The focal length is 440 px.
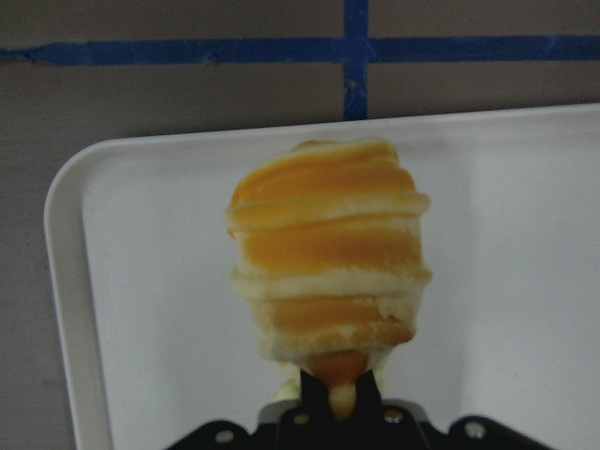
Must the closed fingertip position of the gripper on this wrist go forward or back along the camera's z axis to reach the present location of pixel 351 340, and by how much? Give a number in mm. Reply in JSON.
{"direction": "back", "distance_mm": 38}

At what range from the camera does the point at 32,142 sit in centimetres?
19.1

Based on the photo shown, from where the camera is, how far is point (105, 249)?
0.637 feet

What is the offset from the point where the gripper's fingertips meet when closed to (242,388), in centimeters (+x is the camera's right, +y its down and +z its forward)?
(-3.9, 1.7, 4.0)

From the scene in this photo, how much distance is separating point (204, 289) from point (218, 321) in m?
0.02

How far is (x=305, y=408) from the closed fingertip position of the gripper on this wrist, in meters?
0.04

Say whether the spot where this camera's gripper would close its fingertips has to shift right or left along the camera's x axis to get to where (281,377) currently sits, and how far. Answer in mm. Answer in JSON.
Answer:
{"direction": "left", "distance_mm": 21}

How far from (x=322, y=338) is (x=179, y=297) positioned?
0.10 m

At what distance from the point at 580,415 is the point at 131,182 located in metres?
0.23

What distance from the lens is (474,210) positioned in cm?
18.8

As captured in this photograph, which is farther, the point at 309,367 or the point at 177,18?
the point at 177,18

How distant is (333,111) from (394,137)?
0.03m

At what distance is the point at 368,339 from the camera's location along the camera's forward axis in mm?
123

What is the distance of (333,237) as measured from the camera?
0.404 feet

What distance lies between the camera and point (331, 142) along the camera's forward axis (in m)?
0.14

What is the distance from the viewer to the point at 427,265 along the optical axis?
0.19m

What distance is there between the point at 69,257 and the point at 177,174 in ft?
0.20

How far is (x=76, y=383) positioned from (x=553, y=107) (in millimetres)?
240

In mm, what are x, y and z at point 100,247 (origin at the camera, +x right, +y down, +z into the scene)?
(-90, 10, 194)

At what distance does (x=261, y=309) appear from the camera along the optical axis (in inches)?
5.03

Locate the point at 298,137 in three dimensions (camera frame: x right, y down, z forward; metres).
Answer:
(-0.001, -0.037, 0.183)

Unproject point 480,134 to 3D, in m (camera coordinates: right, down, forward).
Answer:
(0.075, -0.038, 0.184)

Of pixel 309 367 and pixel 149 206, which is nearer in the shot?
pixel 309 367

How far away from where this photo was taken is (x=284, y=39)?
7.24 inches

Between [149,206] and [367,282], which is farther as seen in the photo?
[149,206]
